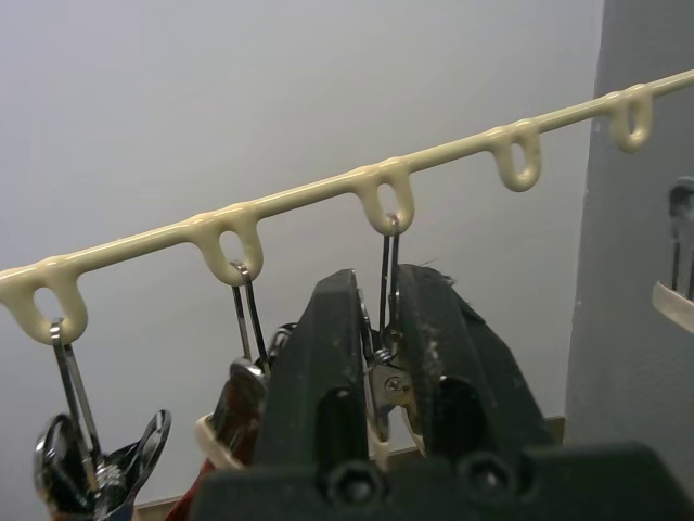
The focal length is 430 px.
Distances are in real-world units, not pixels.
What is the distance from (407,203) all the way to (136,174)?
2.337ft

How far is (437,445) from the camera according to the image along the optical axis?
0.214 feet

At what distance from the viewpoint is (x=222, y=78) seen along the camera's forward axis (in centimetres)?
69.7

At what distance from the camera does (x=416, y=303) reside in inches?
3.19

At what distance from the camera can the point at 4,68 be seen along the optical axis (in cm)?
64.7

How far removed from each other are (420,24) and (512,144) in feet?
2.170

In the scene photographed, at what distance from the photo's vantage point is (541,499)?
0.045m

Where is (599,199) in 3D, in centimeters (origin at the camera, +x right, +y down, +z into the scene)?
(46.3, -10.9, 79.0)

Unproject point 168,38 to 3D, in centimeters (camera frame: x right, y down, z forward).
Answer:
(-28.8, -34.6, 66.8)

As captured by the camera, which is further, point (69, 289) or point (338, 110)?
point (338, 110)

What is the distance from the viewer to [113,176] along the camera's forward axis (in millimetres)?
720

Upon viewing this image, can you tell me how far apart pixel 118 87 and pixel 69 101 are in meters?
0.080

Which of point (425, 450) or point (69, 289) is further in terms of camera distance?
point (69, 289)

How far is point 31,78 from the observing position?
0.657m

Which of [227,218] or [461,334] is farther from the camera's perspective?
[227,218]

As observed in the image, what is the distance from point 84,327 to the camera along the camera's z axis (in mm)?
129

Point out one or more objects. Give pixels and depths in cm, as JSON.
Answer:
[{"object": "silver clip", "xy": [386, 363], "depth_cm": 9.4}]

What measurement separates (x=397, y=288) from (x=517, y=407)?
0.037m
